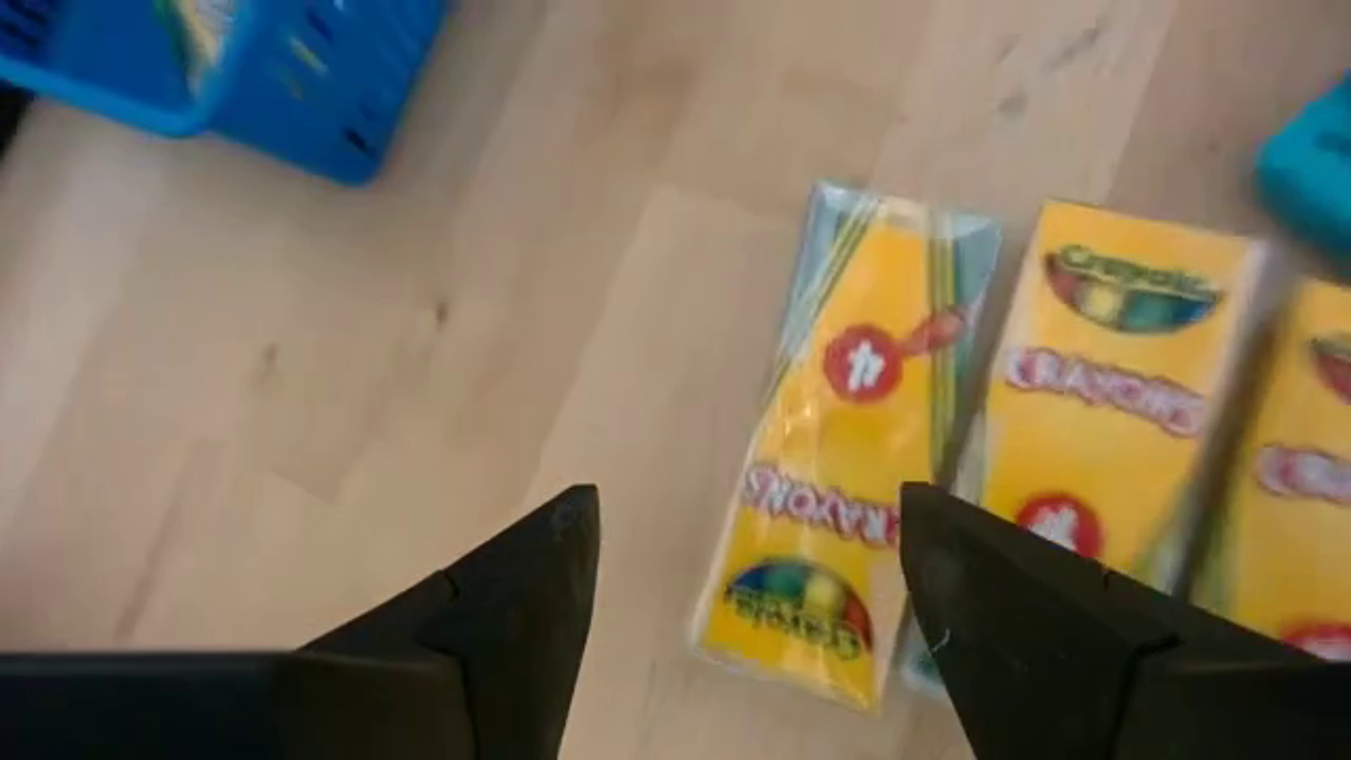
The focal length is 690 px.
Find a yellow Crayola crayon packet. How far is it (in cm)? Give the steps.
Location: (805, 592)
Opposite edges: (782, 677), (912, 202)
Apparent size = sqrt((912 - 782)^2 + (677 - 202)^2) = 492 px
Actual size: about 9.8 cm
Distance = focal length * actual size / apparent size = 690 * 9.8 / 492 = 13.7 cm
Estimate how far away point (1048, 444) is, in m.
0.12
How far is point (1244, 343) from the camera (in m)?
0.13
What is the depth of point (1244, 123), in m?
0.14
